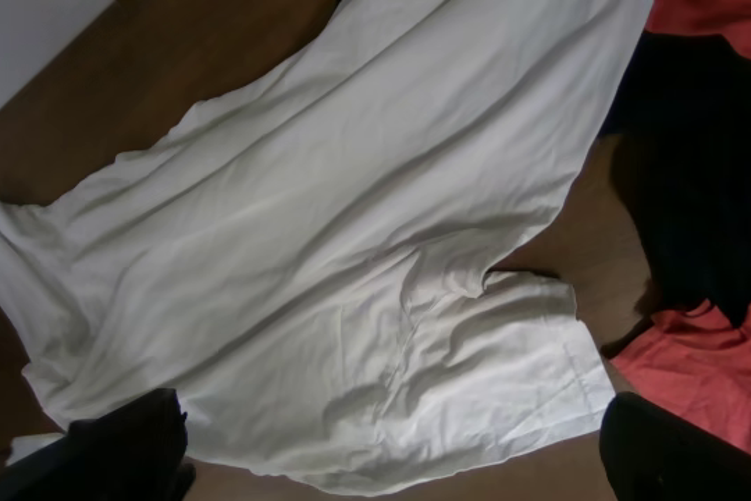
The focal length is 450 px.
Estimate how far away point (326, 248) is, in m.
0.39
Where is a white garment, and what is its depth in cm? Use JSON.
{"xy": [249, 272], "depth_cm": 41.6}
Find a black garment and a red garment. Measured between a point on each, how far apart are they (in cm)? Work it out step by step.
Black garment: at (704, 102), depth ≈ 29.0 cm
Red garment: at (747, 380), depth ≈ 30.5 cm
Offset across the image ≈ 18.9 cm
Depth offset = 30.5 - 29.0 = 1.5 cm
Total distance = sqrt(offset across the image^2 + depth offset^2) = sqrt(18.9^2 + 1.5^2) = 19.0 cm
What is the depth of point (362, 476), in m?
0.42
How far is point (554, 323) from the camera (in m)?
0.36
